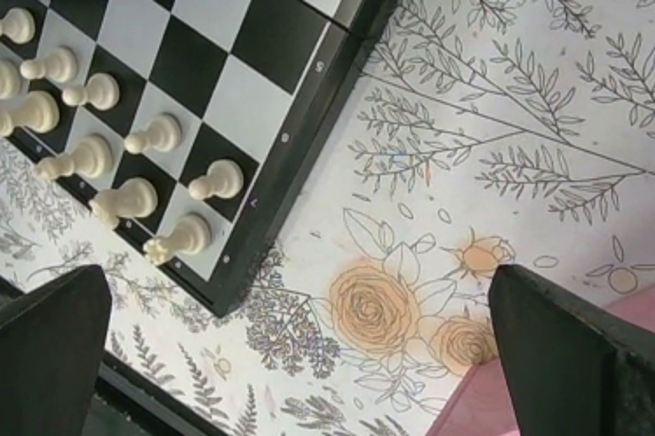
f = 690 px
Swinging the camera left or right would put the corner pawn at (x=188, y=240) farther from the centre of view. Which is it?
right

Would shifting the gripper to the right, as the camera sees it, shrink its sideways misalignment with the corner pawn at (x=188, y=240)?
no

